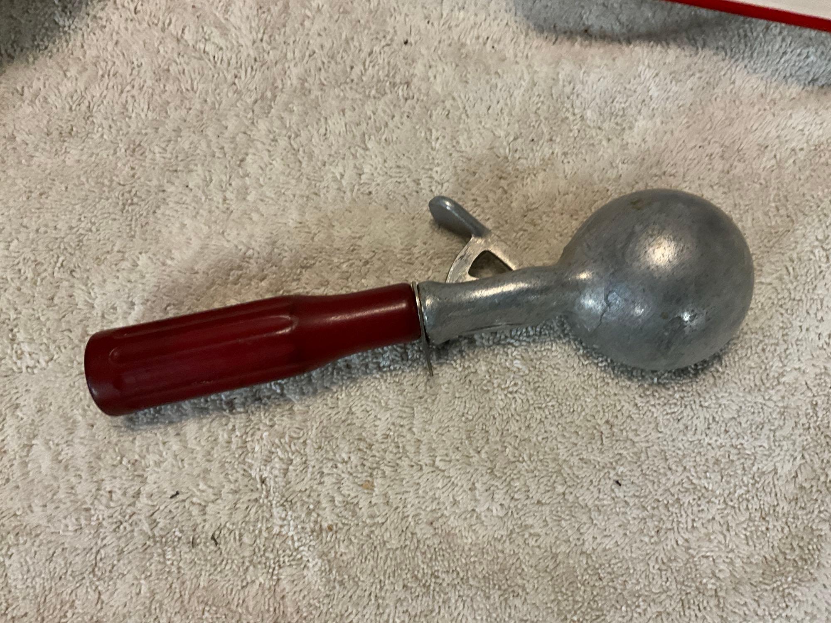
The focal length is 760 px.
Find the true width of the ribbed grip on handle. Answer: 24 mm.
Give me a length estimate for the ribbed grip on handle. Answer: 104 mm.
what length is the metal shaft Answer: 49 mm.
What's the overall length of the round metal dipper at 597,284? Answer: 210 mm.
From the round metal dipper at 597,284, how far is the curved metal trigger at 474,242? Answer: 45 mm.
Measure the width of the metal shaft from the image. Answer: 17 mm.
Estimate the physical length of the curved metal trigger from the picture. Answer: 36 mm.
